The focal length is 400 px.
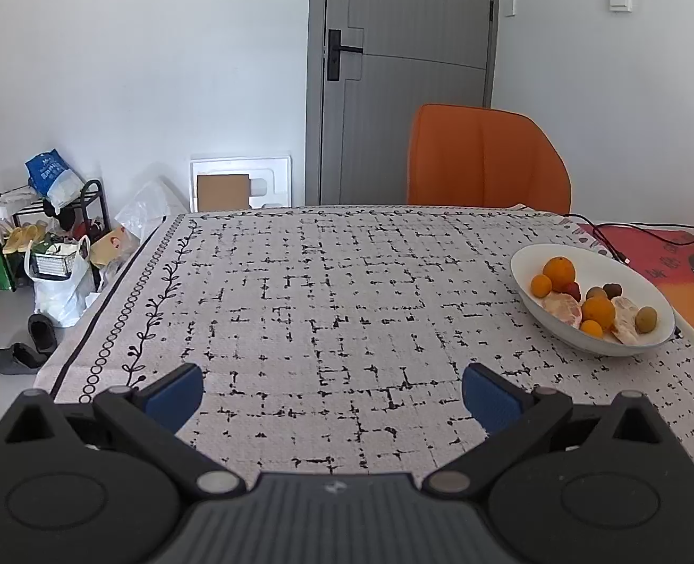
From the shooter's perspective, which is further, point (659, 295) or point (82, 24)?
point (82, 24)

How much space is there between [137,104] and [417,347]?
173.4cm

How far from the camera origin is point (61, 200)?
1398 millimetres

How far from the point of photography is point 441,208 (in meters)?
0.640

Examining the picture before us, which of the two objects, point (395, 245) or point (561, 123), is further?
point (561, 123)

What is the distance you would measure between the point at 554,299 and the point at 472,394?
0.310 m

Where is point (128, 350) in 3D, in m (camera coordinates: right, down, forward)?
(-0.187, 0.060, 0.299)

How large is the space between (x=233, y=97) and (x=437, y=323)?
1562 mm

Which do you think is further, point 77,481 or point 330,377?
point 330,377

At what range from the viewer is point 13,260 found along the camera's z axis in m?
1.520

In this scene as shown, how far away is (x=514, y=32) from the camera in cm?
138.9

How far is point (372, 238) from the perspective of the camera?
513mm

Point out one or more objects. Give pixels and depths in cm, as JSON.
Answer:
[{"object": "patterned tablecloth", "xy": [317, 289], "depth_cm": 39.5}]

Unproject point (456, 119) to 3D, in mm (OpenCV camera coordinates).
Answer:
(260, -381, 853)

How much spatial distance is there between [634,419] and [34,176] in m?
1.966

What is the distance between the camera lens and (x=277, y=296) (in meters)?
0.381

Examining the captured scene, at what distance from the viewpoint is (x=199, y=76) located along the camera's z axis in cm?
146.8

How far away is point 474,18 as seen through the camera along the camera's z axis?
1.486 m
